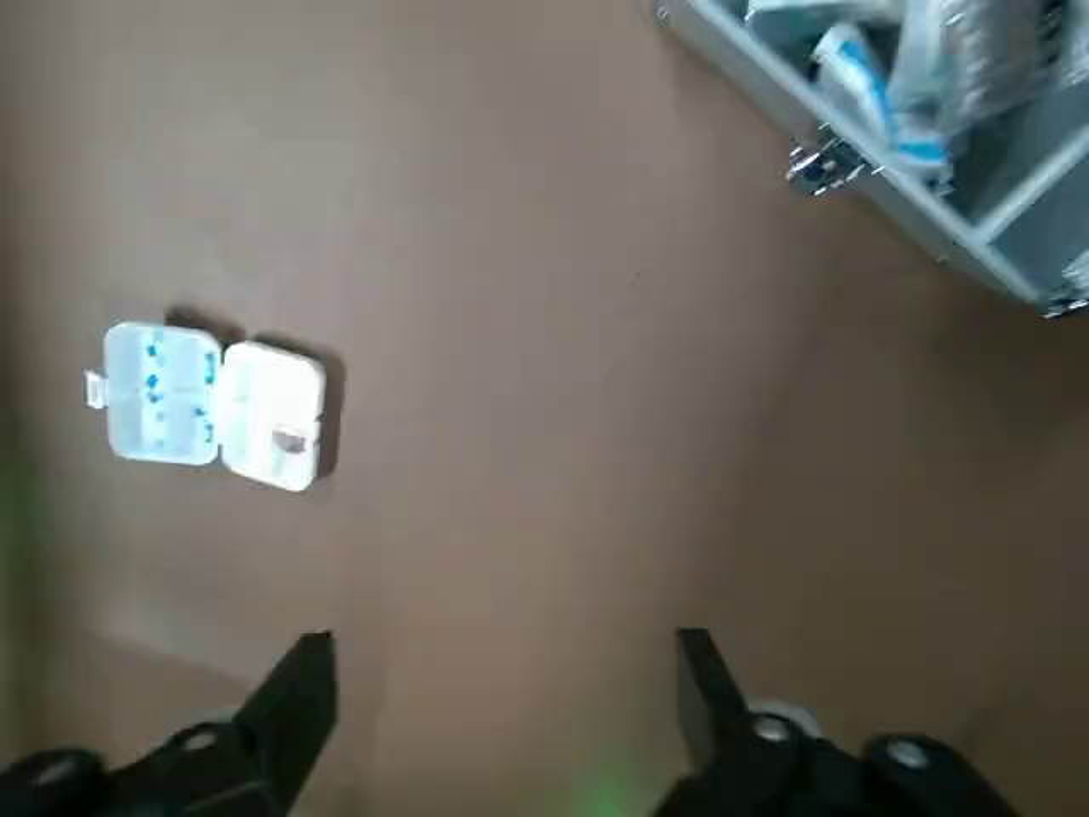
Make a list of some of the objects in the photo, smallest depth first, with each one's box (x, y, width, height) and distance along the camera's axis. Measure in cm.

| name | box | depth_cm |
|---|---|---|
| clear plastic package | [939, 0, 107, 136] | 30.9 |
| clear plastic package | [888, 0, 61, 111] | 30.9 |
| white plastic pill box | [85, 322, 240, 170] | 49.3 |

